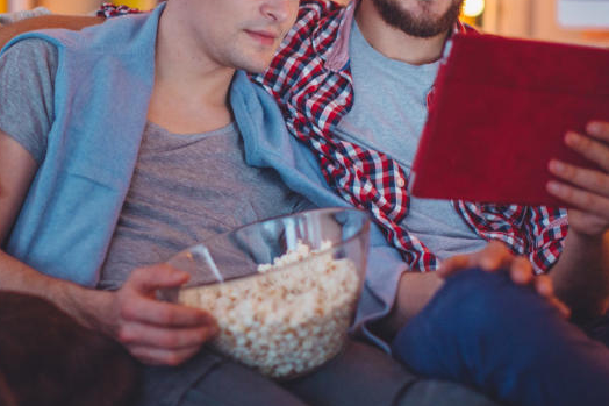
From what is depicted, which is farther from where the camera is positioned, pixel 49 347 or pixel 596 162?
pixel 596 162

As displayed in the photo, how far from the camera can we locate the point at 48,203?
1483 millimetres

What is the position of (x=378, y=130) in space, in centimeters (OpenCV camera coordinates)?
(12, -12, 177)

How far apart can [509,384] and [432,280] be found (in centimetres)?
32

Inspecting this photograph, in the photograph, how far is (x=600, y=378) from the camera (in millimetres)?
1223

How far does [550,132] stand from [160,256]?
0.55 meters

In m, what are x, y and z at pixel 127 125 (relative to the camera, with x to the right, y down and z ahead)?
(-0.25, -0.11, 1.54)

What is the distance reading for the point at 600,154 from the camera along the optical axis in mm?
1402

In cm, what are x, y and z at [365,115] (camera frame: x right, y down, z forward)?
(10, -14, 178)

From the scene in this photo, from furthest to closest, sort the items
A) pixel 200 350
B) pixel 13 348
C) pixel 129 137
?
pixel 129 137 → pixel 200 350 → pixel 13 348

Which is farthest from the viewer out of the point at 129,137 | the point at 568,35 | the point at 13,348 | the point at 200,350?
the point at 568,35

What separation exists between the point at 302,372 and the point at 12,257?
0.41 meters

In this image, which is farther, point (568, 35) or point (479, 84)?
point (568, 35)

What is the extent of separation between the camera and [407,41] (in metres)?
1.87

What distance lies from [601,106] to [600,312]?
1.25ft

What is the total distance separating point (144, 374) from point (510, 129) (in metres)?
0.53

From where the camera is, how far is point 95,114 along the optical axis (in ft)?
5.02

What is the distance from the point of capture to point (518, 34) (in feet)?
16.0

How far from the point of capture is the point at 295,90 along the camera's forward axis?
1.77 meters

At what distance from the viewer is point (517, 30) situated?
486 cm

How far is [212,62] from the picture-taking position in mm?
1674

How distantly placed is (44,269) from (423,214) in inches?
24.0

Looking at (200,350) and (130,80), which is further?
(130,80)
